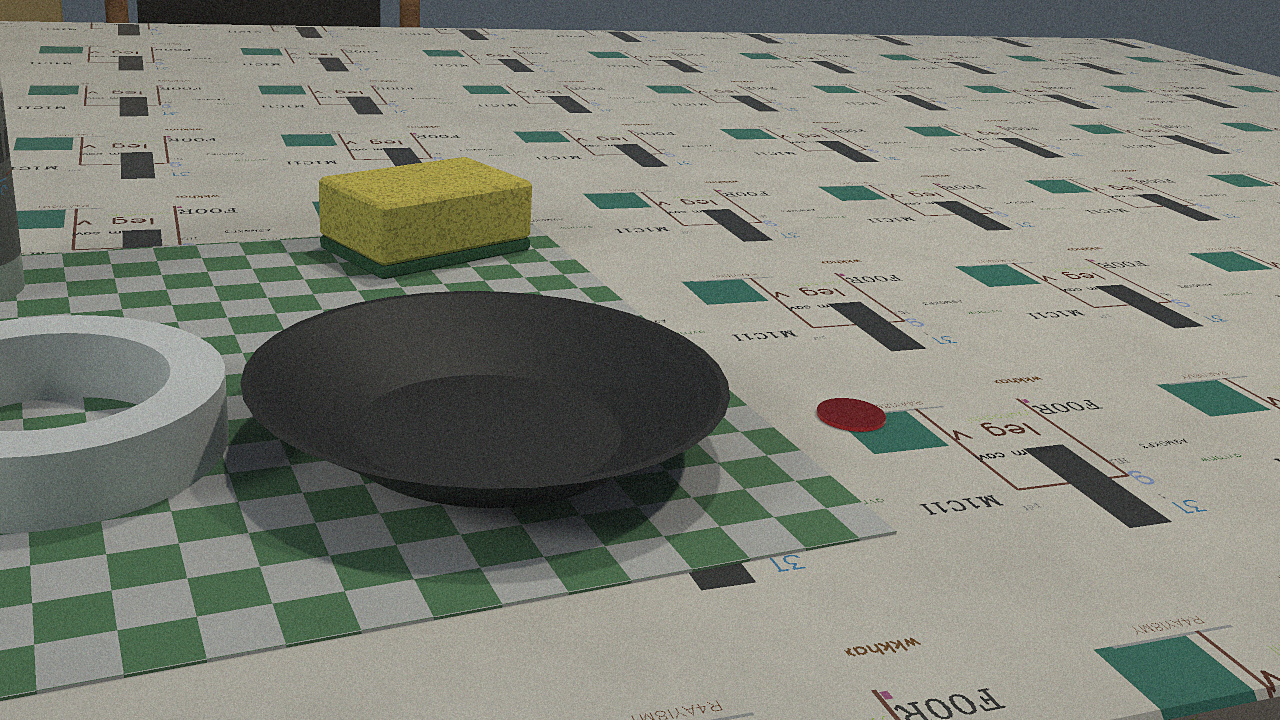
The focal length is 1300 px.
The estimated depth of the coin at (851,414) from the camera is 48.4 cm.
The spot at pixel (1120,702) has a depth from the camera of 33.6 cm.
Out of the plate at (485,394) and the sponge at (424,215), closest to the camera is the plate.
The extra depth of the spot at pixel (486,205) over the spot at pixel (875,427) is 13.4 cm.
Of the spot at pixel (393,239) and the spot at pixel (130,367), the more remote from the camera is the spot at pixel (393,239).
The range from the camera to the spot at pixel (569,207) is 71.7 cm.
Looking through the camera, the spot at pixel (624,315) is about 49.7 cm away.
